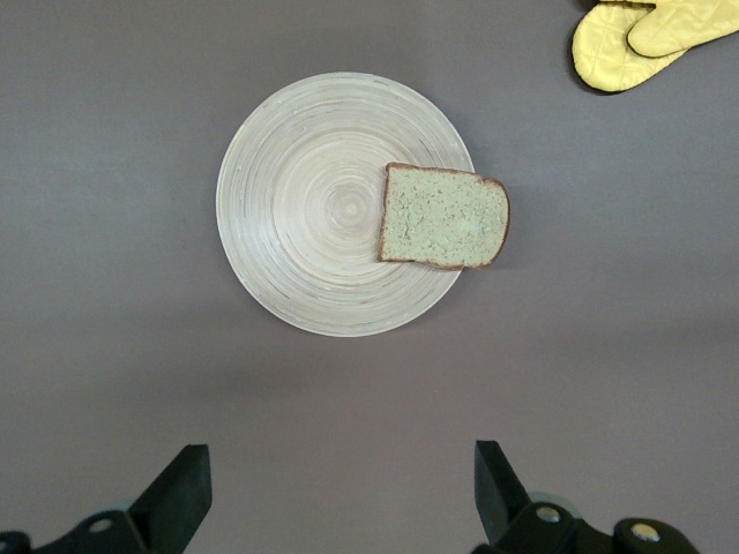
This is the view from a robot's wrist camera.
Q1. Grasp planning: width of the bread at pixel (445, 219)? Round it. Say it as you would aloud.
A1. Fourteen centimetres.

Q2. Measure how far the bread at pixel (445, 219) and the plate at pixel (301, 178) are from each other. Round it. Say it as you would aloud.
A2. Eighteen centimetres.

